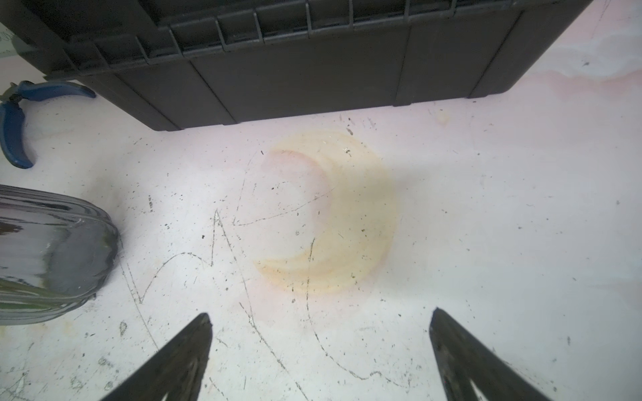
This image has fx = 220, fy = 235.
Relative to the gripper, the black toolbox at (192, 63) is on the left.
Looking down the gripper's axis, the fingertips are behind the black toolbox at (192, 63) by 134 mm.
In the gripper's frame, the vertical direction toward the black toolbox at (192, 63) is up.
